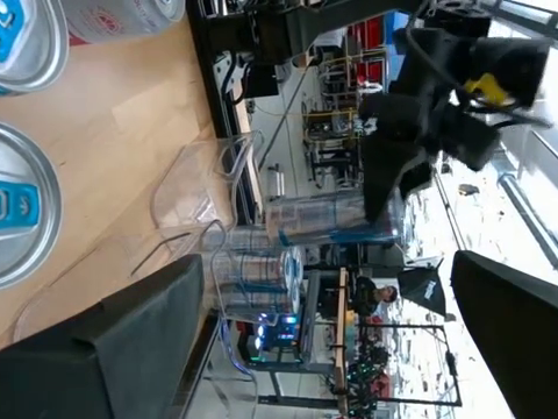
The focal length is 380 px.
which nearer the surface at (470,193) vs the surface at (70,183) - The surface at (70,183).
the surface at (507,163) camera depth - 376.5 cm.
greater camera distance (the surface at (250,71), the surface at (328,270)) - The surface at (328,270).
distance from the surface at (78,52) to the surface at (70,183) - 11.5 cm.
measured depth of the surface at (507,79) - 34.2 cm.
